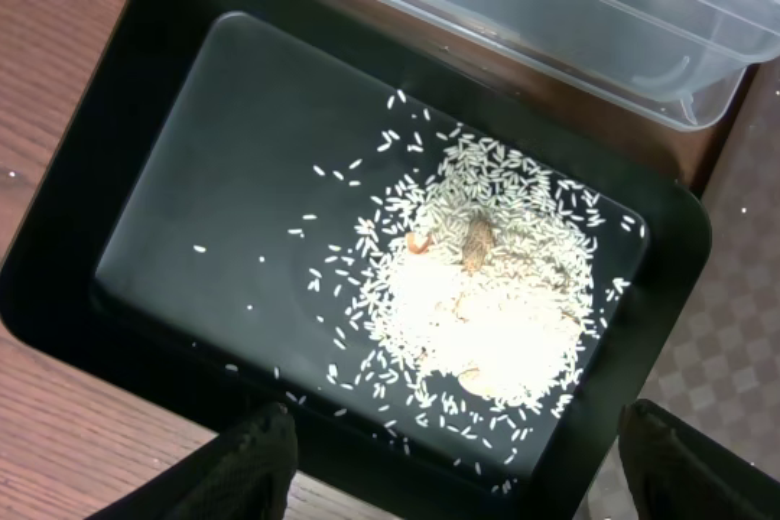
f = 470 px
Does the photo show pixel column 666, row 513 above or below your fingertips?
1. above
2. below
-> 2.
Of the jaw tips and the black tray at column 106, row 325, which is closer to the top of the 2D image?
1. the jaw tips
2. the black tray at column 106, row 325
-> 2.
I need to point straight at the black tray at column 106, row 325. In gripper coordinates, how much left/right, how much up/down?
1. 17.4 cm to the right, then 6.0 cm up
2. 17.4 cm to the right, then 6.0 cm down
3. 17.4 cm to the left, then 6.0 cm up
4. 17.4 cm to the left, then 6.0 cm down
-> 4.
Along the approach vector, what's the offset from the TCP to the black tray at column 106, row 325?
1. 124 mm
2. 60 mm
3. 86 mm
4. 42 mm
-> 1.
